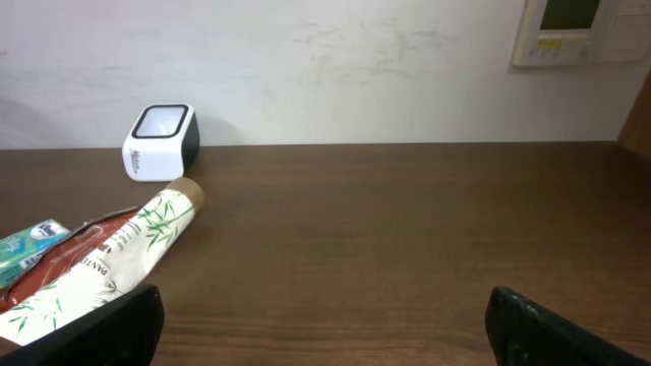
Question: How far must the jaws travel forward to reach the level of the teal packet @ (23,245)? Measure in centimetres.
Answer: 20.6 cm

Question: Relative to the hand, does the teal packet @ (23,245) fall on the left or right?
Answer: Left

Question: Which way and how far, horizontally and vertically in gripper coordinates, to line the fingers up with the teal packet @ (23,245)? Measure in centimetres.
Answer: Left: 31.0 cm and down: 12.9 cm

